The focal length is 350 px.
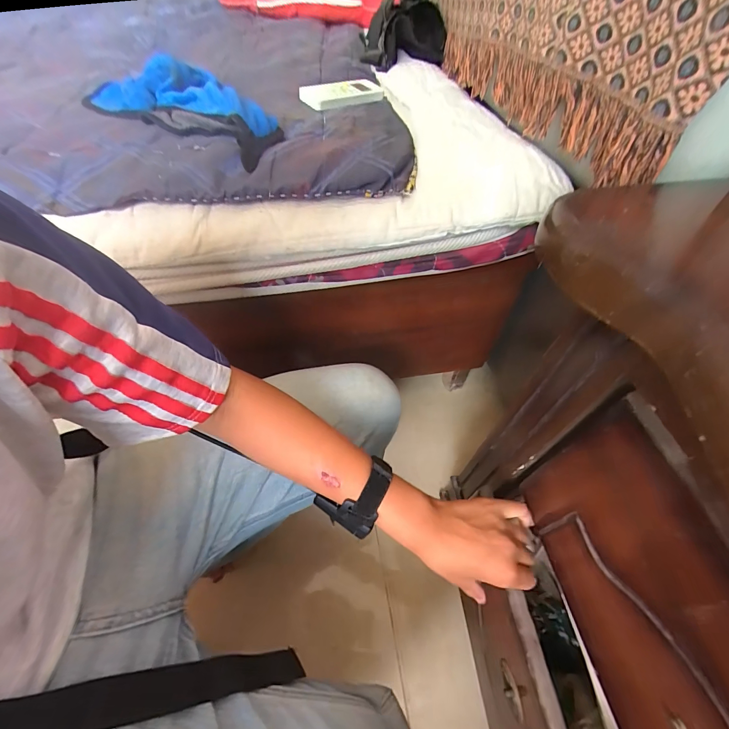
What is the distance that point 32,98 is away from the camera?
0.492m

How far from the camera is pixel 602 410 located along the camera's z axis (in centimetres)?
25.9

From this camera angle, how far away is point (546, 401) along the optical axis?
32.0 cm

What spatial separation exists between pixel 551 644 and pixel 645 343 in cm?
45.2

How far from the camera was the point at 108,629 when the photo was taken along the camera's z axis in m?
0.286

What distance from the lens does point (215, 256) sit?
374 millimetres

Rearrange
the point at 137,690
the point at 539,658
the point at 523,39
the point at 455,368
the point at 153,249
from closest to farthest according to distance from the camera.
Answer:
the point at 137,690 < the point at 539,658 < the point at 153,249 < the point at 523,39 < the point at 455,368

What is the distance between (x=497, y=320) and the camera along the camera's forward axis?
607 mm

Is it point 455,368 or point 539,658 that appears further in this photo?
point 455,368

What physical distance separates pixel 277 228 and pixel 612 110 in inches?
13.58

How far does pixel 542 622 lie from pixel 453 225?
1.627 feet

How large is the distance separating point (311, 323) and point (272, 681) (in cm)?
42.8

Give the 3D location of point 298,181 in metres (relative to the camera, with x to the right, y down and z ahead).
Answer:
(-0.068, -0.189, 0.359)

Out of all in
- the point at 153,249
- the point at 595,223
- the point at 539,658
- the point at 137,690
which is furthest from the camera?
the point at 153,249

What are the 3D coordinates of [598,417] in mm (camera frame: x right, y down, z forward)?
(179, 41, 266)

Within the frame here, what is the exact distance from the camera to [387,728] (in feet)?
1.046

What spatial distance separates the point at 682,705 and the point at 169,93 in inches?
31.44

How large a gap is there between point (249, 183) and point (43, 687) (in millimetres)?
456

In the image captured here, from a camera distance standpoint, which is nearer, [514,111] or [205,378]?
[205,378]

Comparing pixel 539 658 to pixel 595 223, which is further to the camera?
pixel 539 658

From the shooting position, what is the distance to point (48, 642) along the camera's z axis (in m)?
0.267

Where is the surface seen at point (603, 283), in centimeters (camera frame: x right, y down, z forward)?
(11.6, -3.9, 16.9)

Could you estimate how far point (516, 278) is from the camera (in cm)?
52.3
